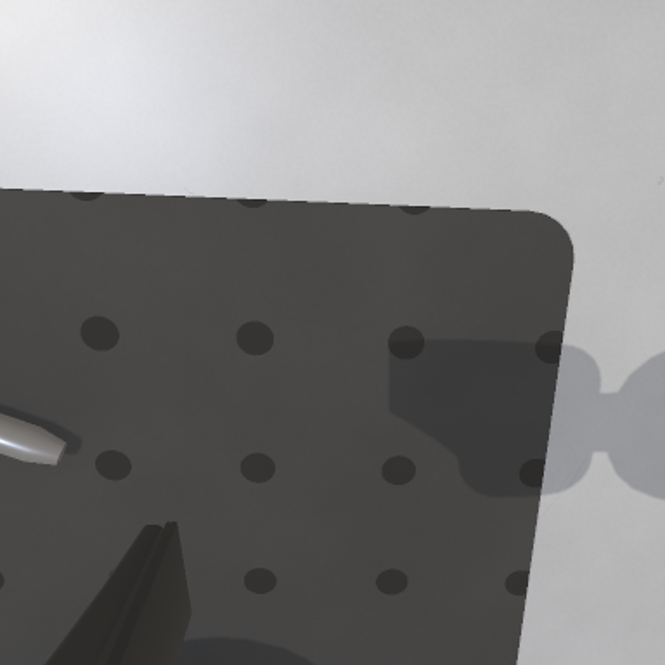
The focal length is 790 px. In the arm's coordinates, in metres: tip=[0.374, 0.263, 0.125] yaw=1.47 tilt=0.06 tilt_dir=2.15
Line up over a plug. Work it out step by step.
Plug: at (12, 437)
Going straight down, the gripper lands at: (472, 349)
Offset right in the picture ≈ -0.110 m
Offset up in the picture ≈ -0.016 m
Picture right, in the arm's axes = (cos(yaw), sin(yaw)) = (cos(1.47), sin(1.47)) = (0.101, 0.995)
Picture up, in the arm's axes = (-sin(yaw), cos(yaw)) = (-0.995, 0.101)
Move = offset right * picture right + offset up * picture up = -0.110 * (0.101, 0.995) + (-0.016) * (-0.995, 0.101) = (0.005, -0.111) m
Target = tip + move = (0.374, 0.263) + (0.005, -0.111) = (0.379, 0.152) m
Length of the move = sqrt(0.005^2 + (-0.111)^2) = 0.111 m
Lined up before moving (within 0.02 m)? 0.111 >= 0.02, so no
